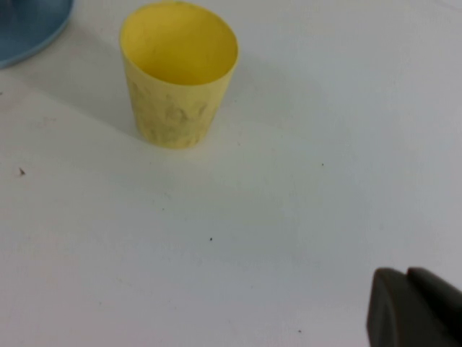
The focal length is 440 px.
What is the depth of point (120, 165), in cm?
32.5
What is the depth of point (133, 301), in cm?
27.7
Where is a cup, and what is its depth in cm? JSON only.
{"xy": [180, 50], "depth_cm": 32.7}
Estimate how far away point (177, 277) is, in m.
0.29
